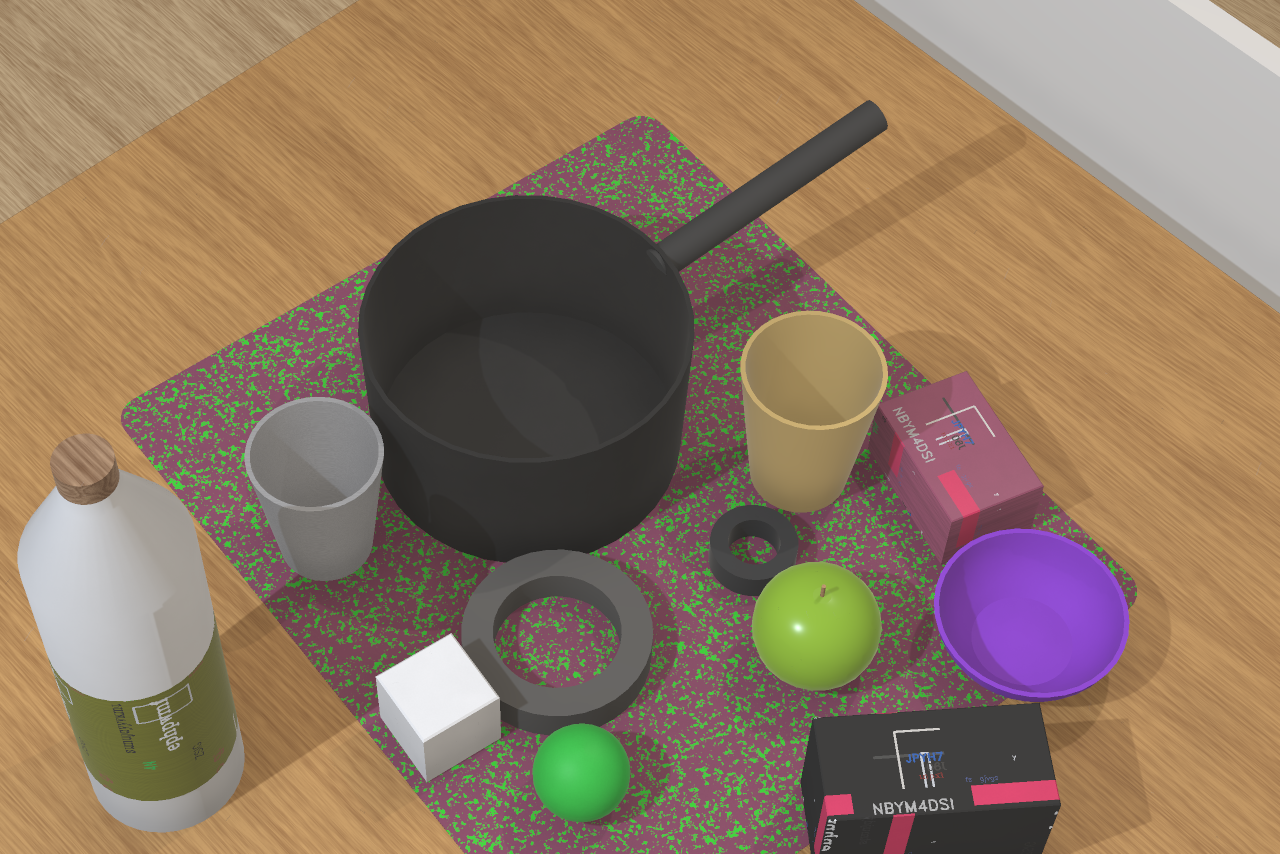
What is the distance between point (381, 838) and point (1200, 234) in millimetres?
722

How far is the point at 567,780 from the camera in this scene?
1.33m

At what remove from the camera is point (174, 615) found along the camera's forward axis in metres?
1.20

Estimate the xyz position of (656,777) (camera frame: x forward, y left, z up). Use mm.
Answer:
(1390, -10, -202)

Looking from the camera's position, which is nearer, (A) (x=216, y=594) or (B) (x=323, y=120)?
(A) (x=216, y=594)

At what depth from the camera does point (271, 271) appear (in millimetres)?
1594

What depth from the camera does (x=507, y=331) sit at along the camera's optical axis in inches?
61.65

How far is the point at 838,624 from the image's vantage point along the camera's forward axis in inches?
54.17

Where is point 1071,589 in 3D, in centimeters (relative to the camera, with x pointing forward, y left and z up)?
(145.4, -26.1, -9.8)

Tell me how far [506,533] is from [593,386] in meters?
0.14

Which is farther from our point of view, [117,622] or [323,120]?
[323,120]

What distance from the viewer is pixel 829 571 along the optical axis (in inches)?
54.97

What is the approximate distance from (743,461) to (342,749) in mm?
315

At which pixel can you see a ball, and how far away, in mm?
(581, 772), 1332 mm

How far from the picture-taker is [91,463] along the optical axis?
3.707ft

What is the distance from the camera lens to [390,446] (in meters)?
1.43

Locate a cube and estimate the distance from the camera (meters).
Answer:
[439,707], 1.354 meters

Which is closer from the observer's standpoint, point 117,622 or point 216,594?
point 117,622

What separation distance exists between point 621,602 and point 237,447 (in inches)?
10.70
